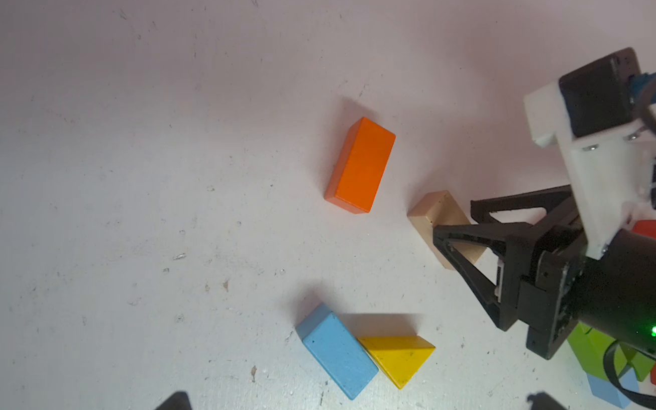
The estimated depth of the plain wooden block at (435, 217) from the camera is 258 mm.
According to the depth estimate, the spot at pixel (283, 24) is 262 mm from the camera.
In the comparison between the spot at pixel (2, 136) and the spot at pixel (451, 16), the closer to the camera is the spot at pixel (2, 136).
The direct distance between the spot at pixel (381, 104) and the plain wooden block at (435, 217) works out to 98 mm.
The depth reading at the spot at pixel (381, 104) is 279 mm.
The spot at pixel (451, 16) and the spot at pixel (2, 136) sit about 336 mm from each other.
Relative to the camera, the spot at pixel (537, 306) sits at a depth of 190 mm.
